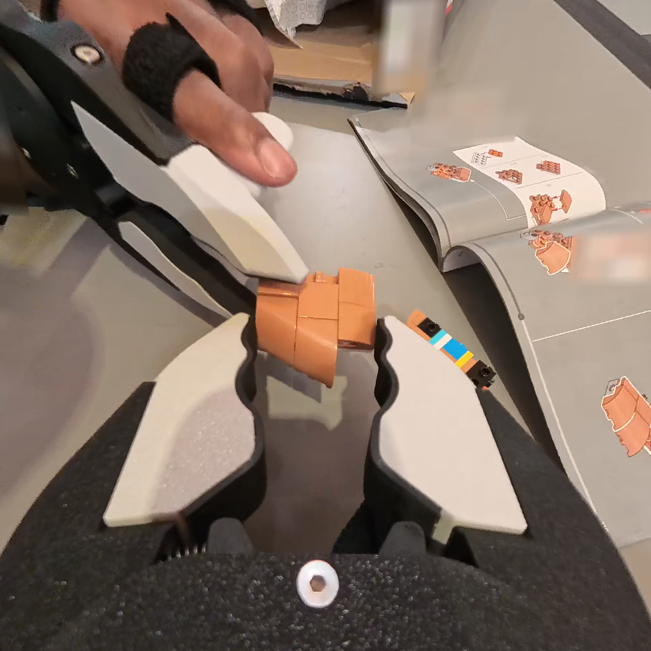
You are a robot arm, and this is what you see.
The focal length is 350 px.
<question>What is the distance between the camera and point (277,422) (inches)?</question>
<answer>7.2</answer>
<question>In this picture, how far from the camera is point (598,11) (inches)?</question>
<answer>16.6</answer>
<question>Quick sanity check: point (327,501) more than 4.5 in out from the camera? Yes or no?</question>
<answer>yes</answer>
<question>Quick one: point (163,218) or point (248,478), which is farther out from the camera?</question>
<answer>point (163,218)</answer>
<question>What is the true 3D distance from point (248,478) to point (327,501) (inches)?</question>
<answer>4.3</answer>
